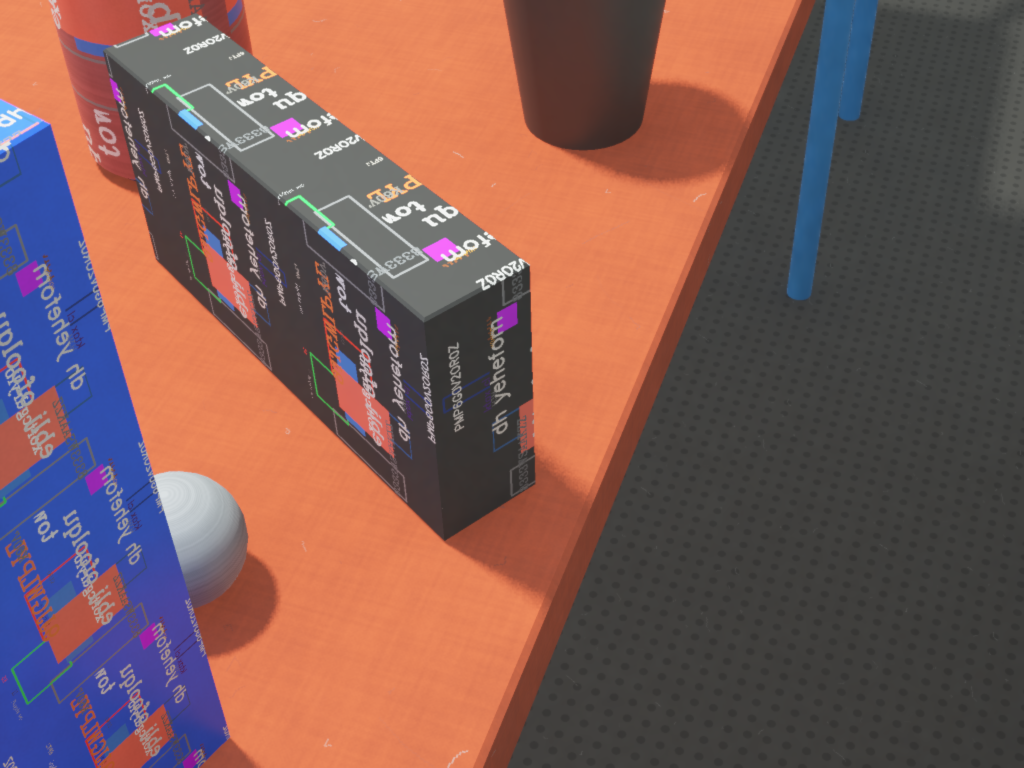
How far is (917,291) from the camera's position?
66.72 inches

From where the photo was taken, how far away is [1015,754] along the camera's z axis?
1256 mm

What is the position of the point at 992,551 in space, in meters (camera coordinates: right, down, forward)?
(0.465, 0.162, 1.416)

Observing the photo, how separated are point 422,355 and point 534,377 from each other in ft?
0.35

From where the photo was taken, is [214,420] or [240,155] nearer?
[240,155]

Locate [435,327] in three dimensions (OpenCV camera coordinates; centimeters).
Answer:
(-2.0, -1.5, 38.4)

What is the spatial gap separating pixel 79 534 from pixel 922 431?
1331 millimetres

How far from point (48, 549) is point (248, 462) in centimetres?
16.5

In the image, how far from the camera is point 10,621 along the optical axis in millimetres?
303

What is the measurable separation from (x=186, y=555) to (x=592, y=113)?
0.26 metres

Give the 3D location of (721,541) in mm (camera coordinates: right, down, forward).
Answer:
(206, 155, 1435)

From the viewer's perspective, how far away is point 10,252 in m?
0.26

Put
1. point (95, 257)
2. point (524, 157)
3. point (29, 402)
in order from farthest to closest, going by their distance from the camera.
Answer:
point (524, 157) → point (95, 257) → point (29, 402)

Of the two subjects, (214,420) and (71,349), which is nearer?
(71,349)

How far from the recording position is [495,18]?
0.66 m

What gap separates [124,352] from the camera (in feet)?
1.66

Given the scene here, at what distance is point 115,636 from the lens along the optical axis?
1.097 ft

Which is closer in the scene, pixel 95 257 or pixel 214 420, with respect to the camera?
pixel 214 420

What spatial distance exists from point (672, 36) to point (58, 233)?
0.43m

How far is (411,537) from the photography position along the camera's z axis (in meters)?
0.44

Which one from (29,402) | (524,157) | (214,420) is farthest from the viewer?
(524,157)

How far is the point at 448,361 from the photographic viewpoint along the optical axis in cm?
39.5

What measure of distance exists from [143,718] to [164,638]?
2.3cm
